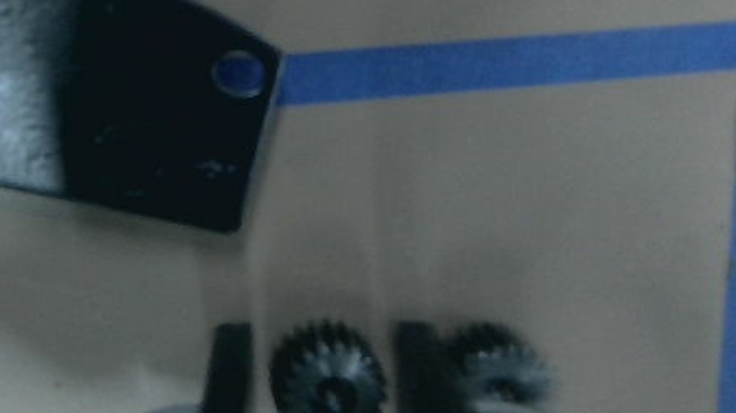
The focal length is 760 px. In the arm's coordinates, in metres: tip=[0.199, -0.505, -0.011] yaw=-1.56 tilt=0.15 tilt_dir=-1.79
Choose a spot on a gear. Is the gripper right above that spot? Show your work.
Gear: pixel (328, 377)
Where the gripper would land: (320, 370)
Offset right in the picture ≈ 0.000 m
Offset up in the picture ≈ 0.003 m
Picture right, in the arm's axes = (cos(yaw), sin(yaw)) = (cos(-1.56), sin(-1.56)) = (0.011, -1.000)
Picture up, in the arm's axes = (-sin(yaw), cos(yaw)) = (1.000, 0.011)
Move = offset right × picture right + offset up × picture up = 0.000 × (0.011, -1.000) + 0.003 × (1.000, 0.011) = (0.003, 0.000) m
New position = tip + move = (0.199, -0.505) + (0.003, 0.000) = (0.202, -0.505) m
Distance to move = √(0.003² + 0.000²) = 0.003 m
Lined up (within 0.02 m)? 0.003 < 0.02, so yes
